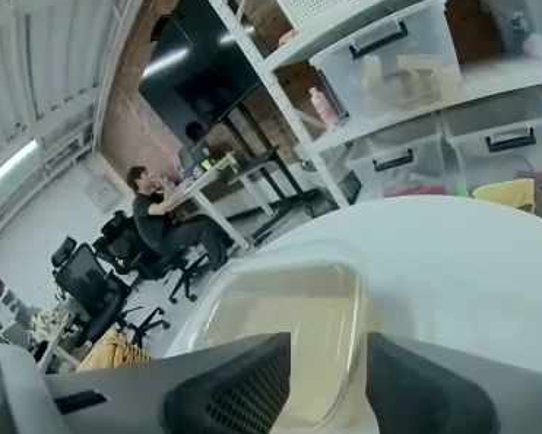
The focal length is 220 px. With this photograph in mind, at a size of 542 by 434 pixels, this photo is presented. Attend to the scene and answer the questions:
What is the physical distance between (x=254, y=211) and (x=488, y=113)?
2344 millimetres

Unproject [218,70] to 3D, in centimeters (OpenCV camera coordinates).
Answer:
(-34.6, -86.3, 123.2)

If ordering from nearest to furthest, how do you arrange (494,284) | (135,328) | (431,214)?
(494,284) < (431,214) < (135,328)

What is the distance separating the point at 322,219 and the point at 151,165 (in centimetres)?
364.6

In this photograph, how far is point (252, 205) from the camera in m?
2.626

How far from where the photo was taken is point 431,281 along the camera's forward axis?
0.142m

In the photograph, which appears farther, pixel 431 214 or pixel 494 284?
pixel 431 214

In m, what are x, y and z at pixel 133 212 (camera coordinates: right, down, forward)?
(-1.200, -0.046, 1.884)

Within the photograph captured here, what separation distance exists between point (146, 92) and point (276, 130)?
1.115 meters

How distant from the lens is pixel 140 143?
3.070 metres

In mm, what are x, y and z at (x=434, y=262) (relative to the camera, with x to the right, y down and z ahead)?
(136, 38, 151)

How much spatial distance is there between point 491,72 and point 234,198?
8.392ft

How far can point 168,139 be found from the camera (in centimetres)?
266.7

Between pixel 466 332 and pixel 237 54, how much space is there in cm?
143.7

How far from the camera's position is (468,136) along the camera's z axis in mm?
535

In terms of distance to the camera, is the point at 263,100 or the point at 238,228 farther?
the point at 238,228

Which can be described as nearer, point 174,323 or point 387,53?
point 387,53

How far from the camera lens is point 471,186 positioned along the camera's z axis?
0.683m

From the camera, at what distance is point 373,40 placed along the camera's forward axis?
18.64 inches

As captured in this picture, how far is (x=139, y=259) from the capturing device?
1.842m

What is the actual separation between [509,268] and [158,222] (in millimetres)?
2138

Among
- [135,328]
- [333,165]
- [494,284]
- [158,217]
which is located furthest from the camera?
[135,328]

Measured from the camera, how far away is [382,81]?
558mm
